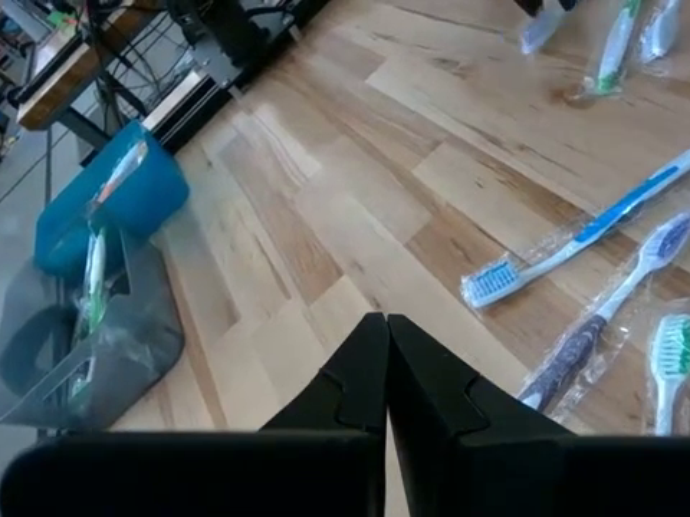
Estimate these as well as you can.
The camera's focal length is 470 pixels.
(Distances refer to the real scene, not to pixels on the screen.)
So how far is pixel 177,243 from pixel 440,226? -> 316 millimeters
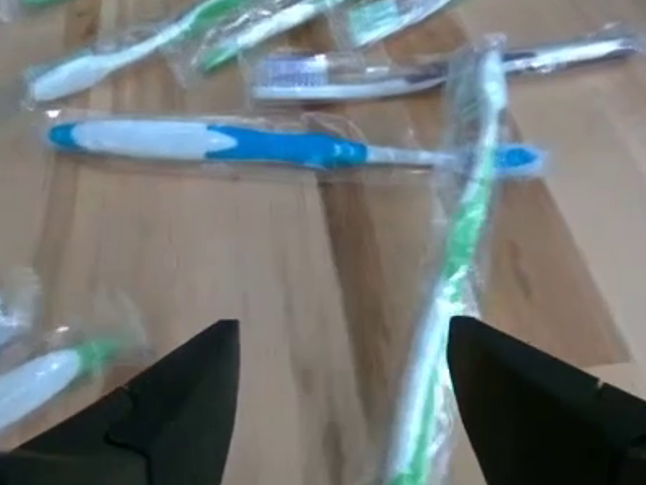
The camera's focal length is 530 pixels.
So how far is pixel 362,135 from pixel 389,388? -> 102 millimeters
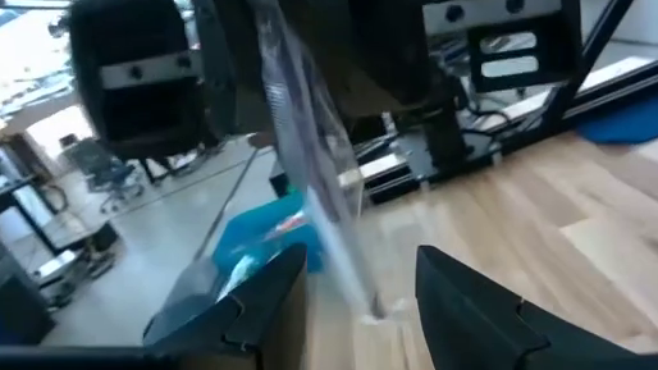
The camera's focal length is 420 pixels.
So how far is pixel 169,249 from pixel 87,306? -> 730 millimeters
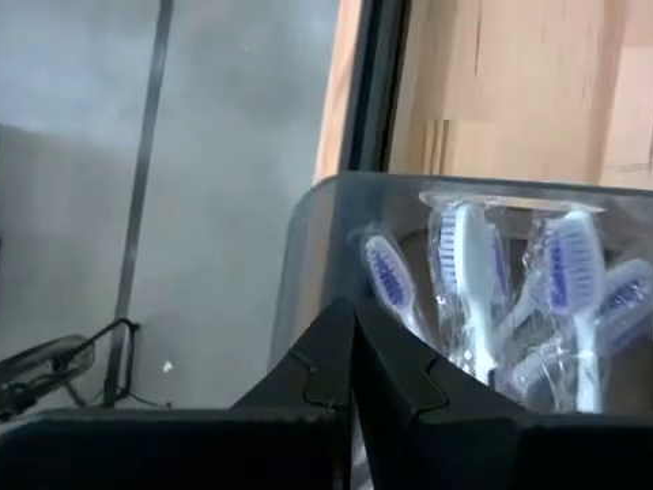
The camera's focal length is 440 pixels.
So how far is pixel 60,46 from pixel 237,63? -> 1141 millimeters
